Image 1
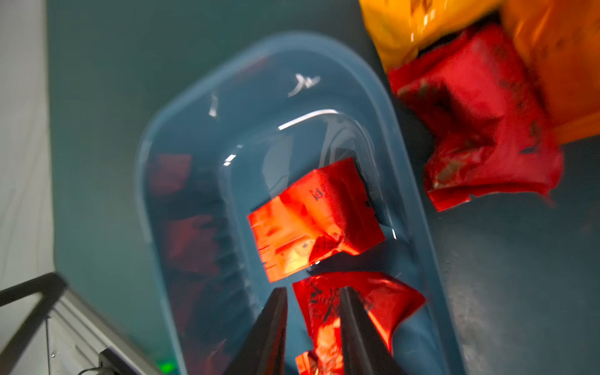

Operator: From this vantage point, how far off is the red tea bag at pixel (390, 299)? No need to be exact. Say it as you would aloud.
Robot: eleven centimetres
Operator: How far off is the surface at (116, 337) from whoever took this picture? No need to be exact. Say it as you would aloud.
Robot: thirty-one centimetres
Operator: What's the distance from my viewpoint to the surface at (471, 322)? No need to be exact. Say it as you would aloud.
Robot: thirteen centimetres
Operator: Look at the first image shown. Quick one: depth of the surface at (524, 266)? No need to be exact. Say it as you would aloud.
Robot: twelve centimetres
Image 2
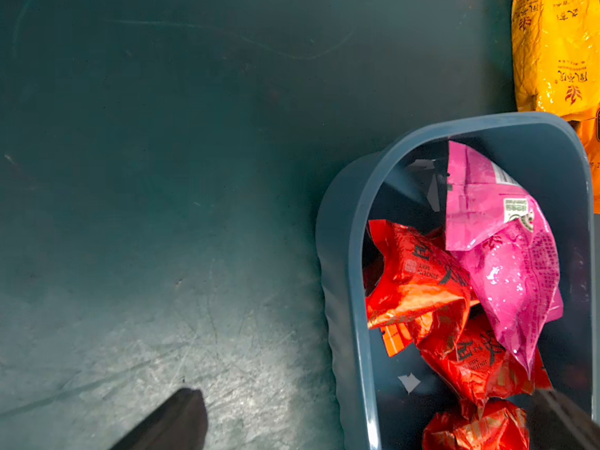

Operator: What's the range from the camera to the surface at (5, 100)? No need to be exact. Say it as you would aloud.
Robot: fifteen centimetres
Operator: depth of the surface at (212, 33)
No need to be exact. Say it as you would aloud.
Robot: seventeen centimetres
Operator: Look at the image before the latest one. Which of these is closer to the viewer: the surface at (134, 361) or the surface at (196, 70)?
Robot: the surface at (196, 70)
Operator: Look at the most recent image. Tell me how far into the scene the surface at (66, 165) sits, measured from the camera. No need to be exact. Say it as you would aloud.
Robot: sixteen centimetres
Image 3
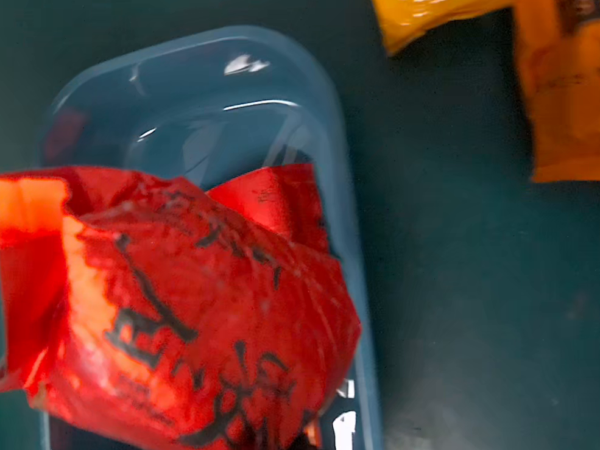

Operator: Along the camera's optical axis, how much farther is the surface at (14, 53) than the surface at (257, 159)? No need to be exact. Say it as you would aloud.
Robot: five centimetres
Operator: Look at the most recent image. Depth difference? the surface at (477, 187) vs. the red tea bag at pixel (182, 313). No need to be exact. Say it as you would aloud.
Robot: fifteen centimetres
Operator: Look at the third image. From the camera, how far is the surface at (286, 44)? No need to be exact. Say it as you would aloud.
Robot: seventeen centimetres
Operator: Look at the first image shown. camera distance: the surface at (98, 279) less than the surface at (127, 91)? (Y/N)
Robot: N
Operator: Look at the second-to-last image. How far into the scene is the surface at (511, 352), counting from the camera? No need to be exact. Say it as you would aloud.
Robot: nineteen centimetres
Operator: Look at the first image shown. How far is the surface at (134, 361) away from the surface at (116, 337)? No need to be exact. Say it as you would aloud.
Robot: five centimetres
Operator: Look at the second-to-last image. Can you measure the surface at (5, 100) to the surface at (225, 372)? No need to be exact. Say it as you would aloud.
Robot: thirteen centimetres
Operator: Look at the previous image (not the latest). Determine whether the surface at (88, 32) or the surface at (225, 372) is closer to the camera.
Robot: the surface at (88, 32)
